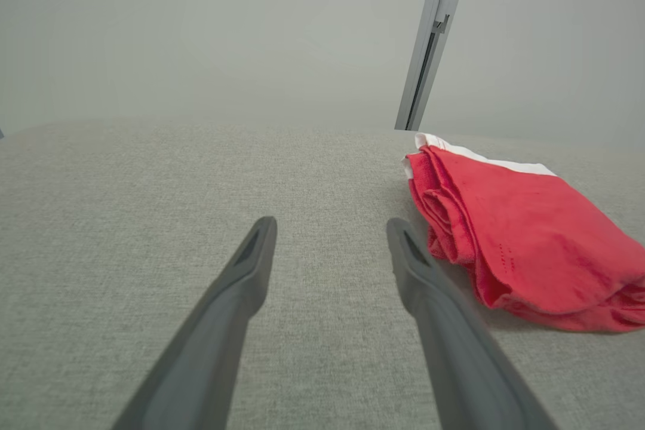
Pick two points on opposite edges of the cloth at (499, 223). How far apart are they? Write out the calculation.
Physical span ≈ 18.1 cm
Edge pixels: (413, 154), (633, 330)
Span in the image = √((633 - 413)² + (330 - 154)²) = 282 px
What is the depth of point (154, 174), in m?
0.259
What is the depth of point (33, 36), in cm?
53.8
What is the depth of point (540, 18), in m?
0.622
